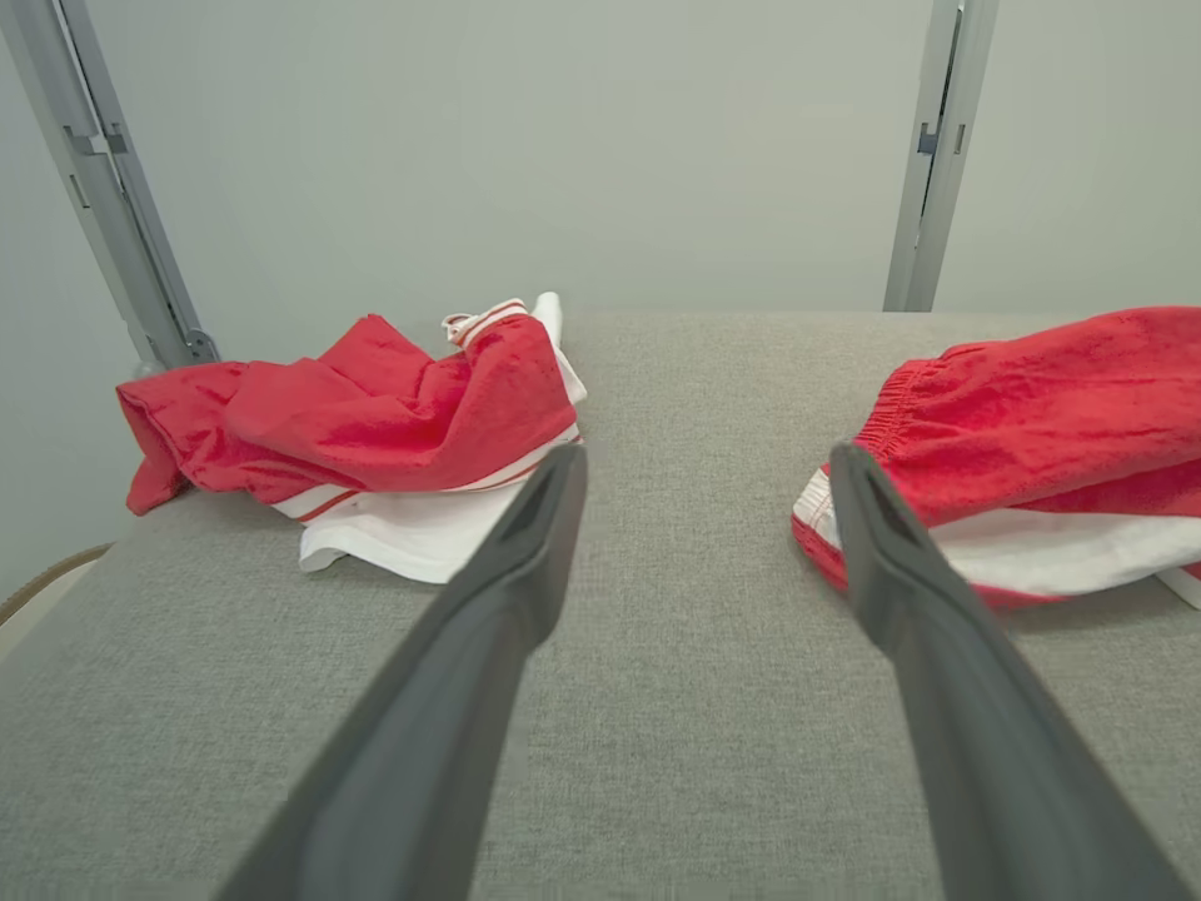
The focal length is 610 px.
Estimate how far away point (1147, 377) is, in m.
0.233
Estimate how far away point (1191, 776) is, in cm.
20.8
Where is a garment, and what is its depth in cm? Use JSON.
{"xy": [1119, 448], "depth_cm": 22.0}
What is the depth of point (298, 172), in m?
0.749
